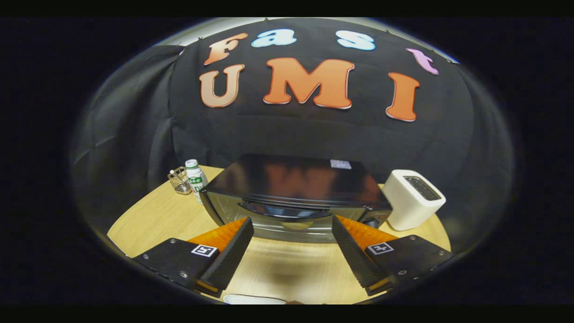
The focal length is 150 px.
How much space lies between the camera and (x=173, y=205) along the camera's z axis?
414mm

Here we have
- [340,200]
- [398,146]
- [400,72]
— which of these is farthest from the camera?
[398,146]

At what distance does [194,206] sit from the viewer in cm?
42.7

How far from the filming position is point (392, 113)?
47.6 cm

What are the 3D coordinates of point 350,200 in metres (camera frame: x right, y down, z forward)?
(0.104, 0.073, 0.230)

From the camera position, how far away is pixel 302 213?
218mm

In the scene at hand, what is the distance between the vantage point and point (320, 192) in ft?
0.831

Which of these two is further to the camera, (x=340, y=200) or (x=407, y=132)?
(x=407, y=132)

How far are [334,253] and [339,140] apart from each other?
1.526 ft

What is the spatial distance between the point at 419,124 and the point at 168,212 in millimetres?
1046

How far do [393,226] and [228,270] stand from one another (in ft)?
1.428

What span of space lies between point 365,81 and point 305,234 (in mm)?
602

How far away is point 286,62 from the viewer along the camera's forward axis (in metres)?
0.473

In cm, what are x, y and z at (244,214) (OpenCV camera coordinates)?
(-8.0, 11.1, 26.2)

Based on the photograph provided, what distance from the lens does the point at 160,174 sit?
0.743m

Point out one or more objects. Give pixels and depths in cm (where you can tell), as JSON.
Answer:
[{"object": "white pop-up toaster", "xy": [412, 198], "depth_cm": 26.9}, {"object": "little wire holder", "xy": [179, 180]}, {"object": "dark curved handle", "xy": [286, 210], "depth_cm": 22.2}, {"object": "round wooden table", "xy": [152, 217]}, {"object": "black toaster oven", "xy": [293, 182], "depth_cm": 28.3}]

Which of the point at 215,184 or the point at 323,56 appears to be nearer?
the point at 215,184

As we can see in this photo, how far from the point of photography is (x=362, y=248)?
0.078m
